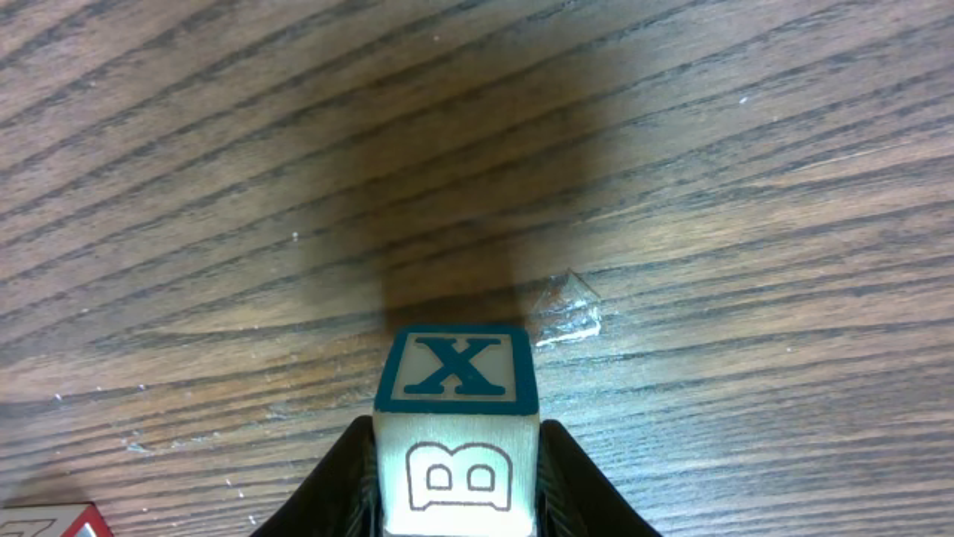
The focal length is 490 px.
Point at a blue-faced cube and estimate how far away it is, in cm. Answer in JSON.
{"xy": [455, 403], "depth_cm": 8.3}
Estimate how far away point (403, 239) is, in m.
0.104
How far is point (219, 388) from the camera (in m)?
0.122
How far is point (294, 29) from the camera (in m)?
0.089
